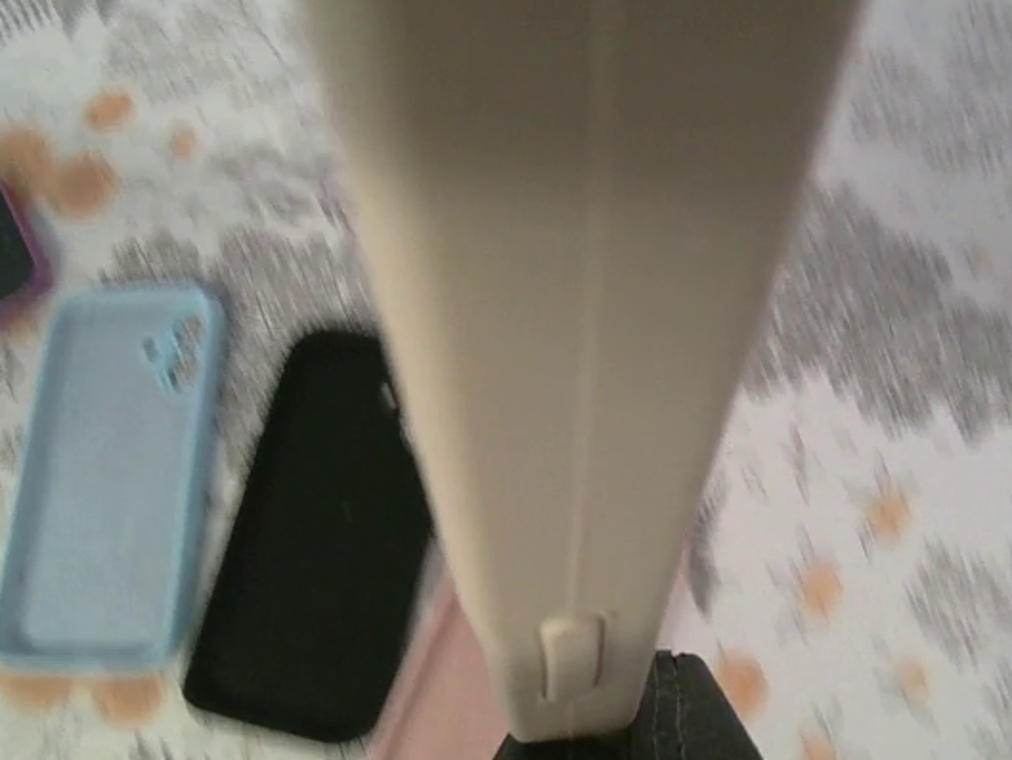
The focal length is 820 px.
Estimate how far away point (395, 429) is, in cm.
31.5
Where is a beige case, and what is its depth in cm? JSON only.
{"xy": [586, 334], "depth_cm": 5.7}
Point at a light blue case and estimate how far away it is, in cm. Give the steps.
Location: (96, 586)
Edge pixels: (85, 670), (133, 288)
Size in pixels = √((133 − 85)² + (670 − 288)²) = 385 px
Physical size ≈ 15.5 cm
Depth = focal length × physical size ÷ size in pixels = 820 × 15.5 ÷ 385 = 33.0 cm
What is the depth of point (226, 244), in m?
0.349
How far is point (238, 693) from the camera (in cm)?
29.7
